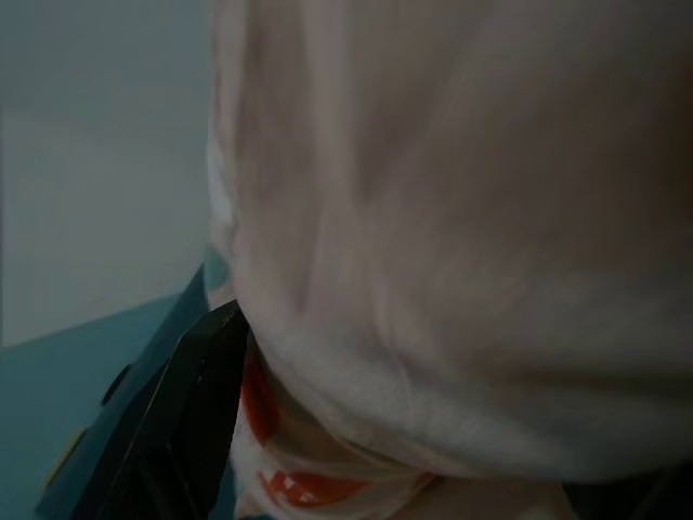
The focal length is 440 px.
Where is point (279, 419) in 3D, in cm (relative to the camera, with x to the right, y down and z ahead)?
(-1.5, 3.6, 9.6)

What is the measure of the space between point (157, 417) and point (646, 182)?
0.084m

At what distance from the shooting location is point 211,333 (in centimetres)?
8.6

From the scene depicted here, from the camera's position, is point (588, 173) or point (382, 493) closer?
point (588, 173)

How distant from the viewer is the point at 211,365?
8.4 cm

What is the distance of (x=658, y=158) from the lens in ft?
0.201

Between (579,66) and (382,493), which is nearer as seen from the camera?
(579,66)

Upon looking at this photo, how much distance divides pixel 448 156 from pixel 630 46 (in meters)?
0.031

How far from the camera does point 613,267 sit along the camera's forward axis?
0.064 m

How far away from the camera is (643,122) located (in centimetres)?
6.2

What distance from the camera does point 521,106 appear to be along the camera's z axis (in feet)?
0.238

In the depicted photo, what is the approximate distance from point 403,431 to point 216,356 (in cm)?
3.9

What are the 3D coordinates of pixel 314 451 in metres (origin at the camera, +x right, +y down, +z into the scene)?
(-0.007, 0.044, 0.098)

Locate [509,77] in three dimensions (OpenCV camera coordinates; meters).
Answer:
(0.027, -0.030, 0.074)

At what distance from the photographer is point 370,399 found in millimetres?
72

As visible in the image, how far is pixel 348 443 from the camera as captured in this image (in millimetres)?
85

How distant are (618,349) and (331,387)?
4.5 centimetres

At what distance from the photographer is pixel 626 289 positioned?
0.063 metres
